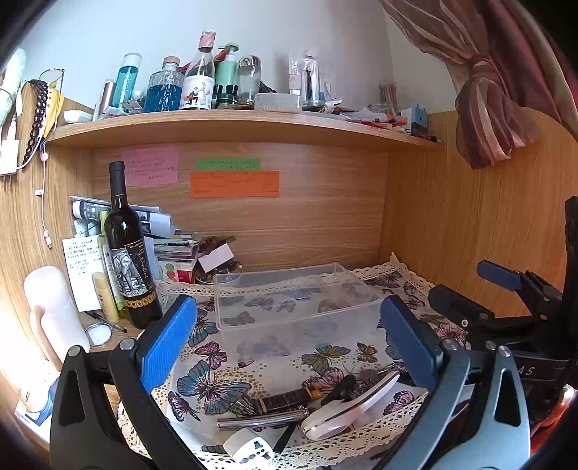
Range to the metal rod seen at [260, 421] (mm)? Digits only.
174
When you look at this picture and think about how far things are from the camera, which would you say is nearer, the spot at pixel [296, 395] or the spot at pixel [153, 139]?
spot at pixel [296, 395]
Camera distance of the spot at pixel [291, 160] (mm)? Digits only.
503
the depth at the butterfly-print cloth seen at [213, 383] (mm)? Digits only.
229
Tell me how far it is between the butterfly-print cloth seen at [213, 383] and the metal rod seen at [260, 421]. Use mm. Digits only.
88
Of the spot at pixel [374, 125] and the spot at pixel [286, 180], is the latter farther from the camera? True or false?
True
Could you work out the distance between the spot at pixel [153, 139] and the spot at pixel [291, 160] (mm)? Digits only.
314
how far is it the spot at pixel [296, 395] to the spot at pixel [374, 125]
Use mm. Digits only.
414
